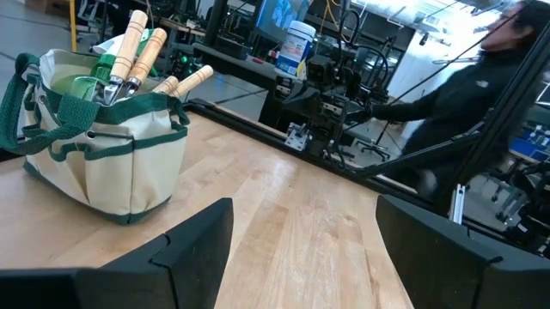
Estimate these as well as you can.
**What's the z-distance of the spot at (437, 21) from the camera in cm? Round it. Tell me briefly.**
About 459 centimeters from the camera.

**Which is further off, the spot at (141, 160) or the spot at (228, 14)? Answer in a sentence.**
I'd go with the spot at (228, 14).

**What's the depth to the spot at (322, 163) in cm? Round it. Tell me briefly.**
Looks like 74 centimeters.

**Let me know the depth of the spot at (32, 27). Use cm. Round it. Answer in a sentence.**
It's roughly 394 centimeters from the lens.

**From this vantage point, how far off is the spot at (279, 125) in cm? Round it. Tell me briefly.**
Close to 111 centimeters.

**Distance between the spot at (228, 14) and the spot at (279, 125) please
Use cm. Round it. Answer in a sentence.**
My estimate is 48 centimeters.

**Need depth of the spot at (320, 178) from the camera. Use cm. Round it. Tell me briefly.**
Approximately 67 centimeters.

